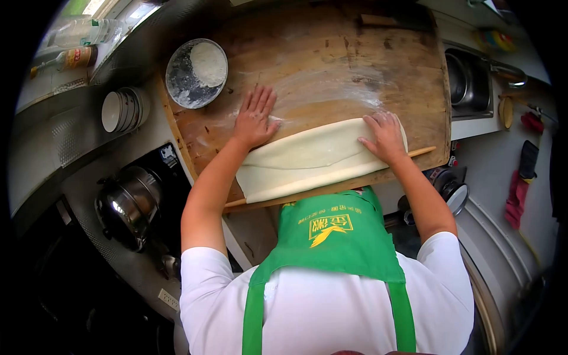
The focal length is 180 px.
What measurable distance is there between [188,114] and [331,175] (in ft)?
1.62

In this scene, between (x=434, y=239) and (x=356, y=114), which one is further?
(x=356, y=114)

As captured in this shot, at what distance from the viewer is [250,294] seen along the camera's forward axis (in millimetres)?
216

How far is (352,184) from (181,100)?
58.8 cm

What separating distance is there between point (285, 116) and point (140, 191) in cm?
57.8

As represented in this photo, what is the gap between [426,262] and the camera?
0.671ft

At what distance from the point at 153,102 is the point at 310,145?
60.4 centimetres

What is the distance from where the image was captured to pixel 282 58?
1.352 feet

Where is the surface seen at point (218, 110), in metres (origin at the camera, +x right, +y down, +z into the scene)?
(-0.200, -0.194, 0.488)

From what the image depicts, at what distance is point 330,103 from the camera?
465 millimetres

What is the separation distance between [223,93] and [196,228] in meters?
0.37

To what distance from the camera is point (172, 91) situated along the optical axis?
39.4cm

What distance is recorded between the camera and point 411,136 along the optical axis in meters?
0.50

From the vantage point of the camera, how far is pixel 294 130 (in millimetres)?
515

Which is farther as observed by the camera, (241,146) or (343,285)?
(241,146)

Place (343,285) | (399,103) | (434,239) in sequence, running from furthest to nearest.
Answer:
1. (399,103)
2. (434,239)
3. (343,285)

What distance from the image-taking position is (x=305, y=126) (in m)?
0.50

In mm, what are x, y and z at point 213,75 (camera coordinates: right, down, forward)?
(-197, -268, 405)

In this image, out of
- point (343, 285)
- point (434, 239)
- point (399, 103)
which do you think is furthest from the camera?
point (399, 103)

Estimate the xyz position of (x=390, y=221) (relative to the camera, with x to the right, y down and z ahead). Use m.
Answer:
(0.882, 0.389, 1.350)

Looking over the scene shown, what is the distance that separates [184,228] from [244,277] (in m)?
0.16

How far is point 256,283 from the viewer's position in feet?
0.76
